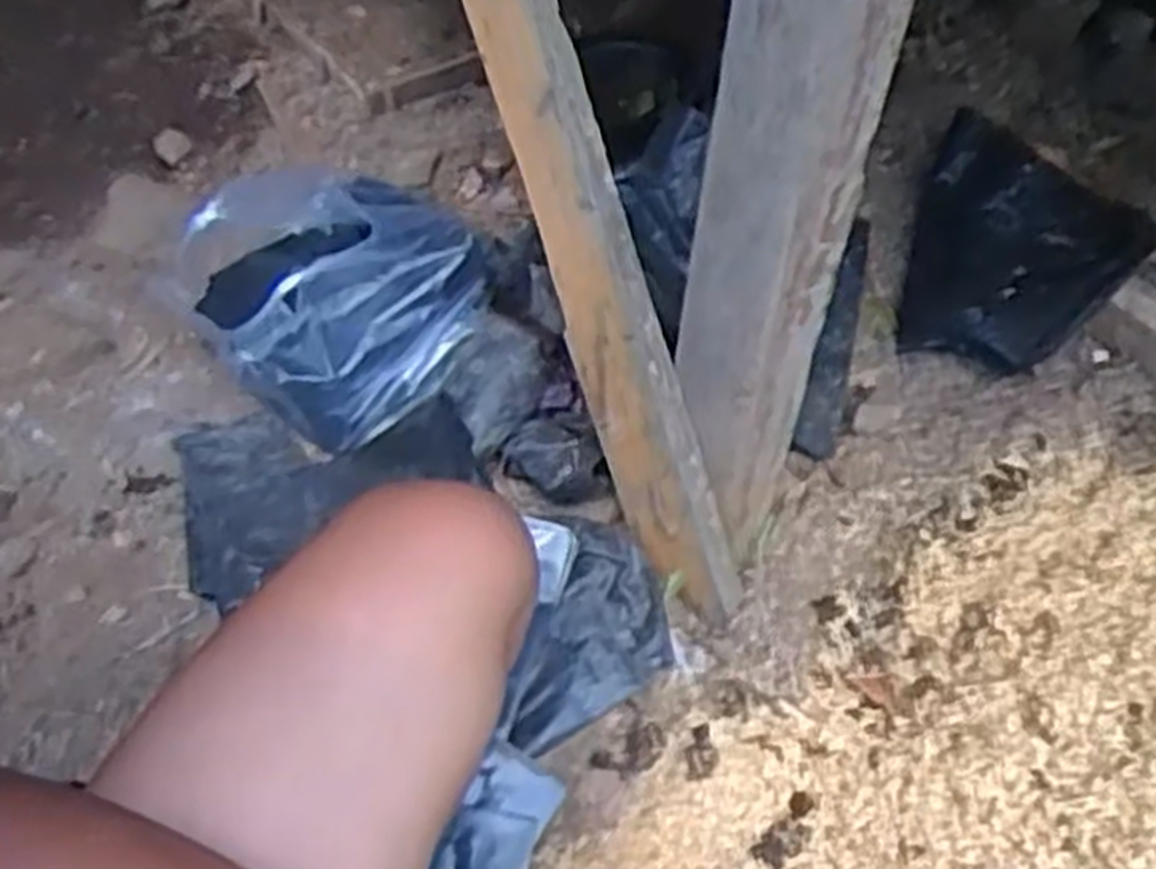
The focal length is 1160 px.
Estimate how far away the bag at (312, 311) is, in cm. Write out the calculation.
Edge pixels: (228, 182), (438, 392)
Real size: about 25.7 cm
Size in pixels = sqrt((438 - 228)^2 + (392 - 182)^2) = 297 px
Depth = focal length * real size / size in pixels = 1160 * 25.7 / 297 = 100.4 cm
